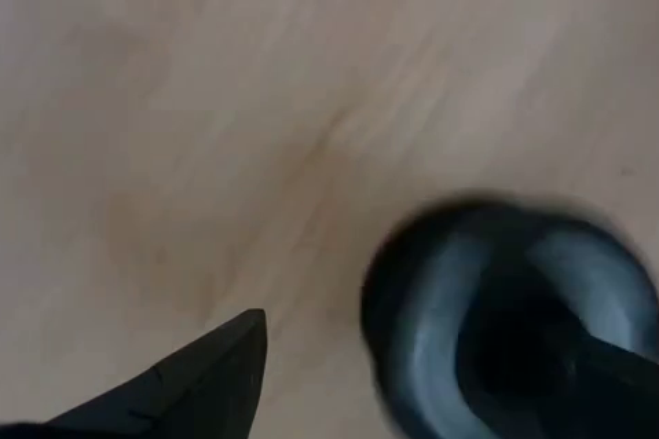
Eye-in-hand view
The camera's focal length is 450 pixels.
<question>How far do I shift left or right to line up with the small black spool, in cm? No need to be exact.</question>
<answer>right: 2</answer>
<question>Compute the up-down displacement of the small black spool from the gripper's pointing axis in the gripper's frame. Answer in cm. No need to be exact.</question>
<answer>up: 2</answer>
